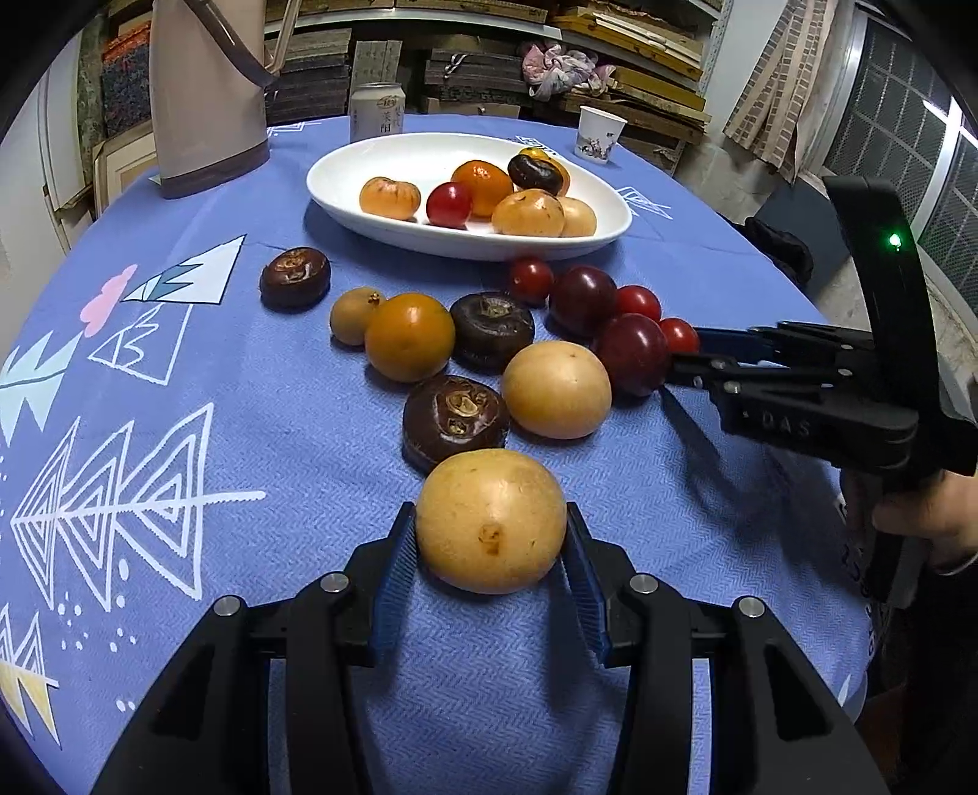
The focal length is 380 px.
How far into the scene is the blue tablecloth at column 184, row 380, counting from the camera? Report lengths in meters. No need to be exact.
It's about 0.14 meters away.

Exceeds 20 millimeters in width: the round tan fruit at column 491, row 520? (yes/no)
yes

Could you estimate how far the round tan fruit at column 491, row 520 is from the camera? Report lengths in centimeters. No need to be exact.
About 9 centimeters.

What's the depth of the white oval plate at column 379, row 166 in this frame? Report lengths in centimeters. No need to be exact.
28 centimeters from the camera.

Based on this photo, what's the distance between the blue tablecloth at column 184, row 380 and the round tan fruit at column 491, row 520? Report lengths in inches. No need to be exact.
approx 7 inches

